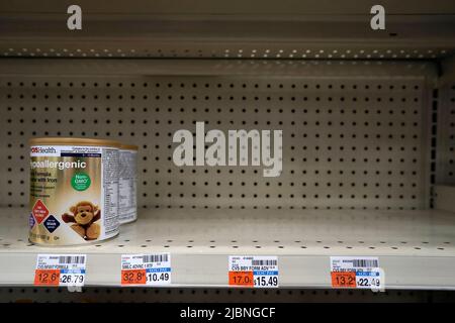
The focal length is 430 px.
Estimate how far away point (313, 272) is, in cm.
47.2
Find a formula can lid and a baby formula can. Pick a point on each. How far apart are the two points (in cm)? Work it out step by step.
Formula can lid: pixel (74, 141), depth ≈ 47.5 cm
Baby formula can: pixel (73, 191), depth ≈ 48.1 cm
Gap across the image ≈ 5.6 cm
Depth gap = 48.1 - 47.5 = 0.6 cm
Total distance = sqrt(gap across the image^2 + depth gap^2) = sqrt(5.6^2 + 0.6^2) = 5.6 cm
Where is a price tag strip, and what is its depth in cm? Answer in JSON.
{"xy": [356, 273], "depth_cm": 47.5}
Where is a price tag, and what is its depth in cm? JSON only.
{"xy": [60, 270], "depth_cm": 46.4}
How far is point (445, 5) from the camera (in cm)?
59.9
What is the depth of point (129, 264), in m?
0.473
